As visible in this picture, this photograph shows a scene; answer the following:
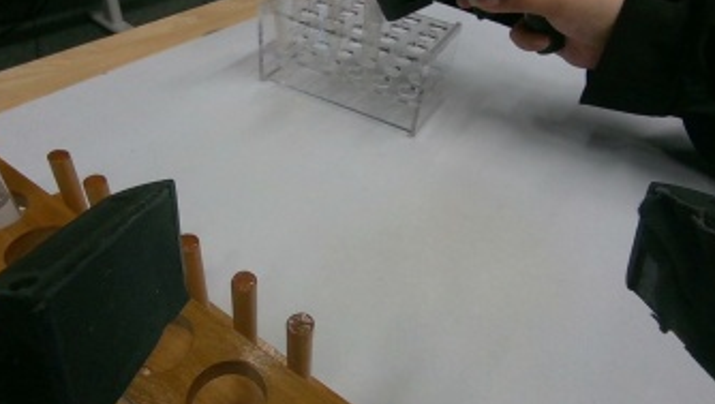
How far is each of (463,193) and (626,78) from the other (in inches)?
6.01

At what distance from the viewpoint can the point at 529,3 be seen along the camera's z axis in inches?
12.85

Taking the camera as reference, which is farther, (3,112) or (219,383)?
(3,112)

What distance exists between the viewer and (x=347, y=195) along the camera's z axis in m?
0.330

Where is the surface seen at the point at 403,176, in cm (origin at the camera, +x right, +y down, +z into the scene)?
(3.5, -2.0, 35.0)

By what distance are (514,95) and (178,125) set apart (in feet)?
1.026

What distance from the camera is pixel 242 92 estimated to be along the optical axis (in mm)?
408

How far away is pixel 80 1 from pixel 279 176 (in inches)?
79.06

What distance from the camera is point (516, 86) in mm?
469

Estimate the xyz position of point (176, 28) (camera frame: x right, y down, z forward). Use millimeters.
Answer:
(-206, -197, 521)

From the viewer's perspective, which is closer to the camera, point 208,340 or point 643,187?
point 208,340

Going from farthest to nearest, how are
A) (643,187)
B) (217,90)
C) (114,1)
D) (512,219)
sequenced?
(114,1) → (217,90) → (643,187) → (512,219)

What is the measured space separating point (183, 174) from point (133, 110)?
0.091m

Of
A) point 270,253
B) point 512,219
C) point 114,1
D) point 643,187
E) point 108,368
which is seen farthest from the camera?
point 114,1

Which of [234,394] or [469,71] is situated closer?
[234,394]

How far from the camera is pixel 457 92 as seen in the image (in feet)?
1.470

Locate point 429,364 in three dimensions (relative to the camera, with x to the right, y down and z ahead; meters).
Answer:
(0.037, 0.084, 0.244)

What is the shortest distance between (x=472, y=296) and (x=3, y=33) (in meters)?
1.976

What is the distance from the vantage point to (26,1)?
5.893 feet

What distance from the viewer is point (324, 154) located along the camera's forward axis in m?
0.358

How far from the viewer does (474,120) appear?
414 mm

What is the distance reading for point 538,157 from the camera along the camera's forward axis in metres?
0.384

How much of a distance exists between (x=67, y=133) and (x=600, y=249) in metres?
0.390
